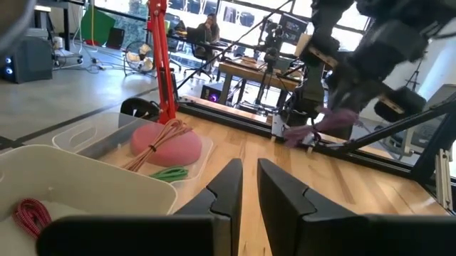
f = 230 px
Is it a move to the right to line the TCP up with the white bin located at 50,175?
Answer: No
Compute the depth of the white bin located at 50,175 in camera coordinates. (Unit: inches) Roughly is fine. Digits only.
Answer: 11
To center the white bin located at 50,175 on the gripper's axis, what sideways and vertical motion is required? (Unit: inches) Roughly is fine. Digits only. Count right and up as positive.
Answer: [-9, -4]
